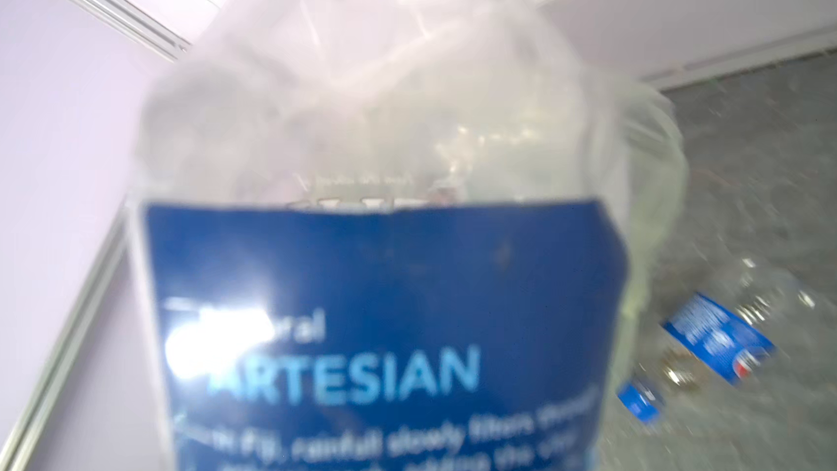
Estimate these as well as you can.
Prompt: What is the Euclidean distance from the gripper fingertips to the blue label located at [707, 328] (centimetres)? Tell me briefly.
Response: 31.7 cm, roughly.

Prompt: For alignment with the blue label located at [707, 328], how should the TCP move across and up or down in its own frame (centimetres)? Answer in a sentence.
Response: You'd move 26.5 cm right and 10.8 cm down.

